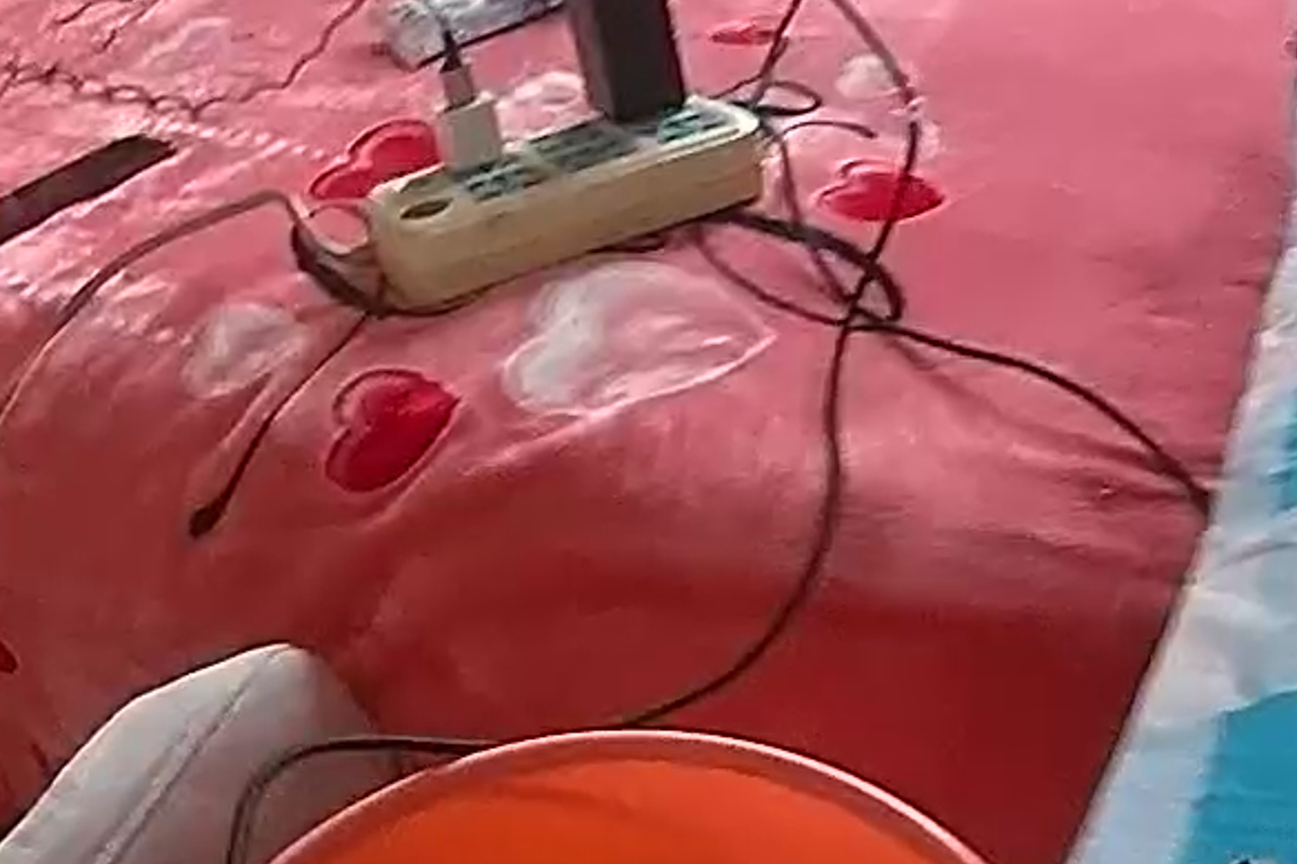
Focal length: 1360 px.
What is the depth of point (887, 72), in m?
0.66
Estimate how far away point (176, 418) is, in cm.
51.4
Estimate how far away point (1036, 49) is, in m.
0.66
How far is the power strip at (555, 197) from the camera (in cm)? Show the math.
Actual size ≈ 17.2 cm
Endpoints: (373, 258), (761, 129)
Apparent size = √((761 - 373)² + (258 - 129)²) = 409 px
Distance from the camera = focal length · actual size / apparent size = 1360 · 17.2 / 409 = 57.2 cm
